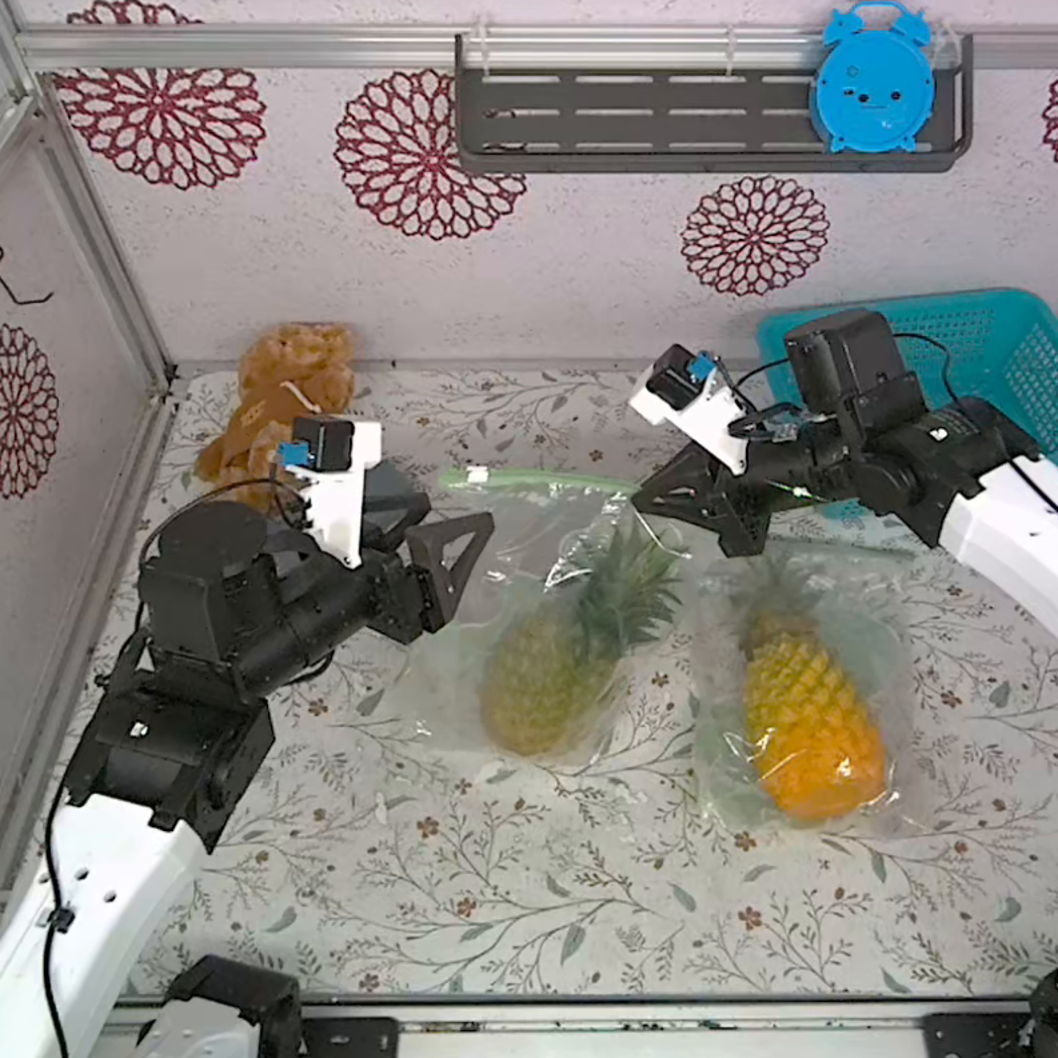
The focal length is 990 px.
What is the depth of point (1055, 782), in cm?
90.6
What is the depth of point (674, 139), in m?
0.958
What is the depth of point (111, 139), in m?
1.037
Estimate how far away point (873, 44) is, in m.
0.899
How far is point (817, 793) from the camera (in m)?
0.807
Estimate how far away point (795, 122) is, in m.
0.951
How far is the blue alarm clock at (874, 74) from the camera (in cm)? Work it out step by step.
Endpoints: (814, 74), (934, 74)
Physical size ~ 10.8 cm
Apparent size = 934 - 814 = 120 px
Depth = focal length * physical size / apparent size = 990 * 10.8 / 120 = 89.1 cm
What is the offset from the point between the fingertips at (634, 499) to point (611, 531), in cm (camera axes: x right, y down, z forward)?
-1.8, 2.4, -1.0
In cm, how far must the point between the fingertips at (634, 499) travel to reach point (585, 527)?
4.5
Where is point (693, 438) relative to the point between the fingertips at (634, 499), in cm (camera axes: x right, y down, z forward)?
3.5, -4.5, -8.8
